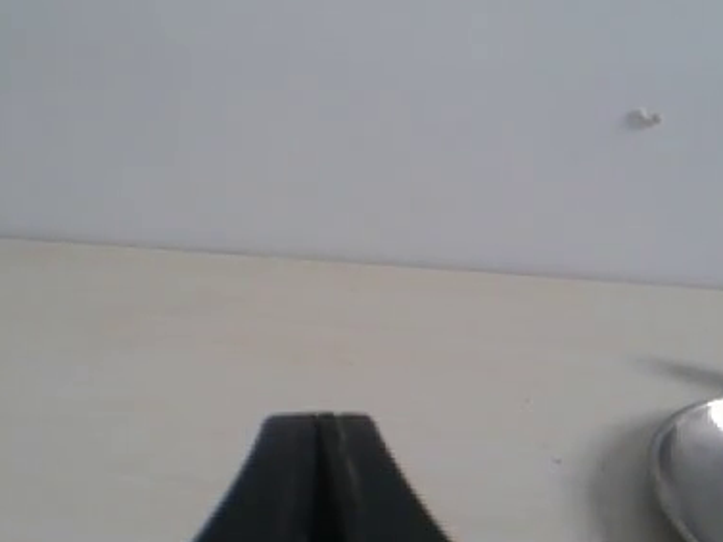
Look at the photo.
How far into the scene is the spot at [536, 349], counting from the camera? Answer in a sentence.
That's 60.2 cm.

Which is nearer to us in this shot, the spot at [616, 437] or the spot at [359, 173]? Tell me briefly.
Going with the spot at [616, 437].

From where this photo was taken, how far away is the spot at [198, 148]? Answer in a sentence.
That's 67.4 cm.

